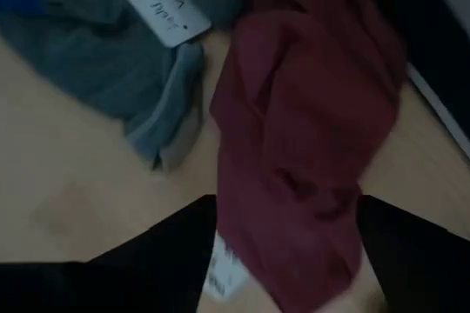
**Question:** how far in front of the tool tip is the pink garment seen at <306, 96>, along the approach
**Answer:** approx. 75 mm

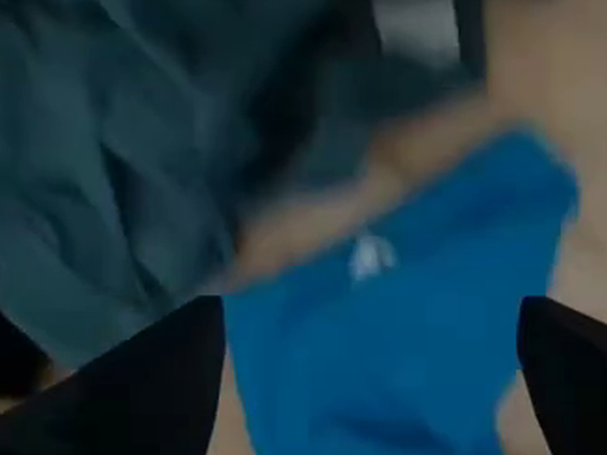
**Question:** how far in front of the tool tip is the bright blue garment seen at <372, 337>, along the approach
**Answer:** approx. 222 mm

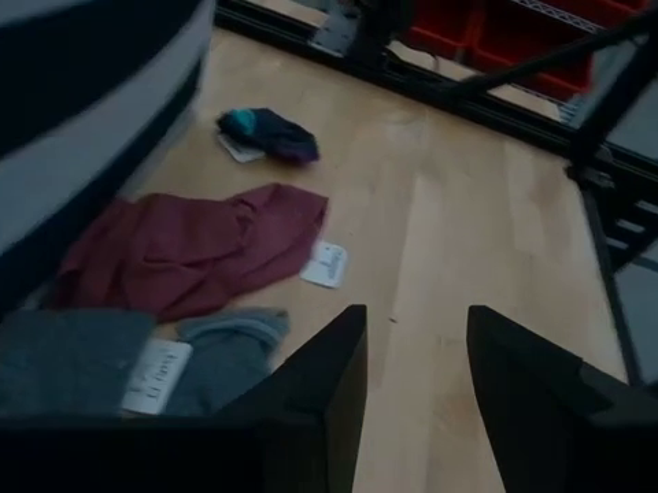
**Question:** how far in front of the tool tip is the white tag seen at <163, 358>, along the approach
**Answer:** approx. 161 mm

